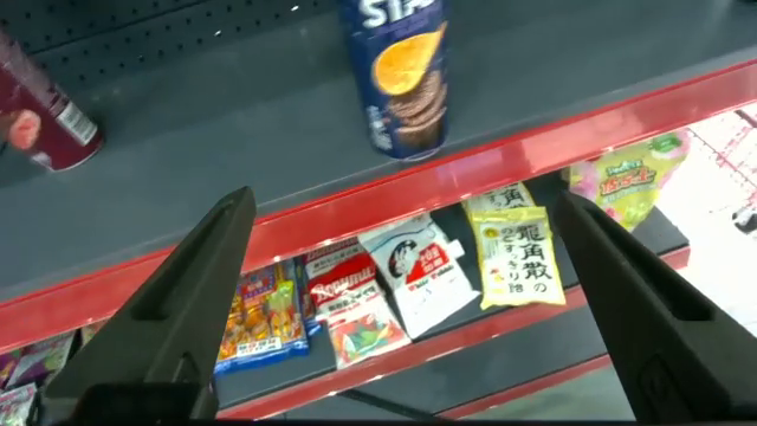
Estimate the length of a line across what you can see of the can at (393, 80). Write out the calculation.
Physical span ~ 6.1 cm
Edge pixels: (356, 80), (446, 80)
Span in the image = 446 - 356 = 90 px
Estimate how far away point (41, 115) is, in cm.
34.4
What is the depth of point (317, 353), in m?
0.65
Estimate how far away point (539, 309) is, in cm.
64.9
